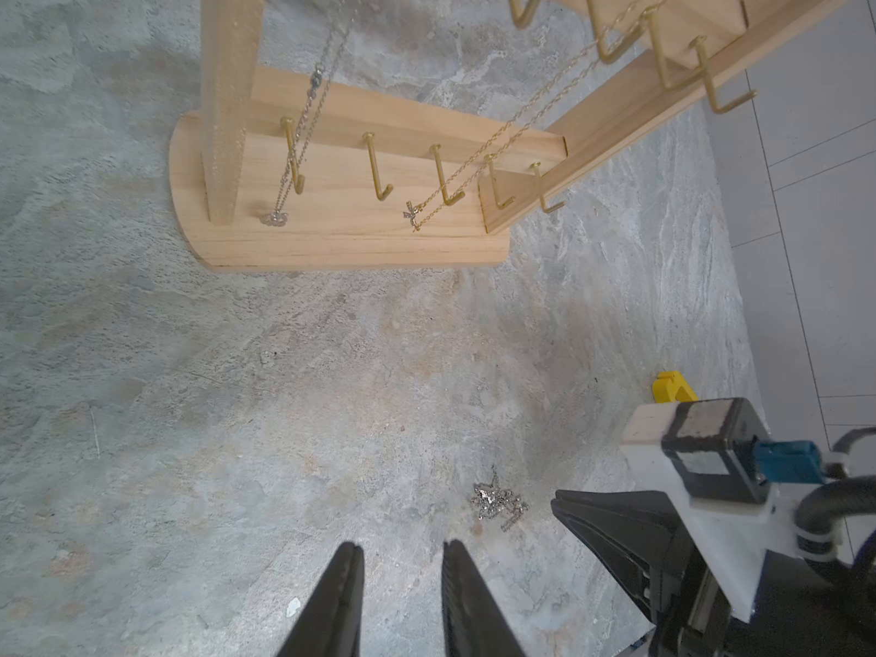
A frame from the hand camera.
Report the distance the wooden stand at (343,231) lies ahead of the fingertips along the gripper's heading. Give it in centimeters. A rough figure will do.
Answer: 19
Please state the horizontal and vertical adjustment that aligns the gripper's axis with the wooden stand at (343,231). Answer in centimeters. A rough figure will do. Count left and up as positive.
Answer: 4, 4
